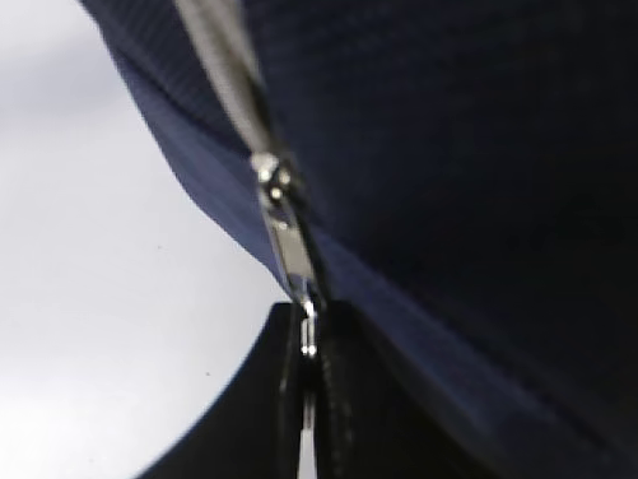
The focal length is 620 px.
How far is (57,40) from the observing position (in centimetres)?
25.7

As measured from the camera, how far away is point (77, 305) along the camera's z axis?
0.643 feet

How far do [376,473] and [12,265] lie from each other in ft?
0.579

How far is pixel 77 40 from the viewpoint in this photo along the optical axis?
10.05 inches

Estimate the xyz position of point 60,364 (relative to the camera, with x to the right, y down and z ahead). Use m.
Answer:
(-0.077, 0.037, 0.188)

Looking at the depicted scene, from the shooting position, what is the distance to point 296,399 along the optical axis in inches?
3.52

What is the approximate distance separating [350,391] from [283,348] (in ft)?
0.051

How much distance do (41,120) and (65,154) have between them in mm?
22

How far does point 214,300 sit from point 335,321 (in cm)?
9.5

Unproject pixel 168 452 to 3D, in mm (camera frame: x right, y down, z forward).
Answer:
(-17, 24, 73)

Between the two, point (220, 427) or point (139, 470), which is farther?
point (139, 470)

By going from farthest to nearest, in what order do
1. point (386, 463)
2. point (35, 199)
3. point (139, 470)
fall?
point (35, 199)
point (139, 470)
point (386, 463)

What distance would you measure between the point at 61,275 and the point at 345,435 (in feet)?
0.502

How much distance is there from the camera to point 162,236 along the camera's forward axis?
0.205m

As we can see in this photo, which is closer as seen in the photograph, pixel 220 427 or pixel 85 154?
pixel 220 427

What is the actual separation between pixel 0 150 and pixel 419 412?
0.208 metres

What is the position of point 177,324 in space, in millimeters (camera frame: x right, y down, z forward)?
(-43, 26, 191)

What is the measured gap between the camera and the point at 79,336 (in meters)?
0.191

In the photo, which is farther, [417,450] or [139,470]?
[139,470]

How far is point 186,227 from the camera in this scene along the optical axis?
20.6cm

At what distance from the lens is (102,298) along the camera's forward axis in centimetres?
19.6

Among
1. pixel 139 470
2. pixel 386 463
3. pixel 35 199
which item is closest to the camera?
pixel 386 463

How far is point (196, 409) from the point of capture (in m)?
0.179
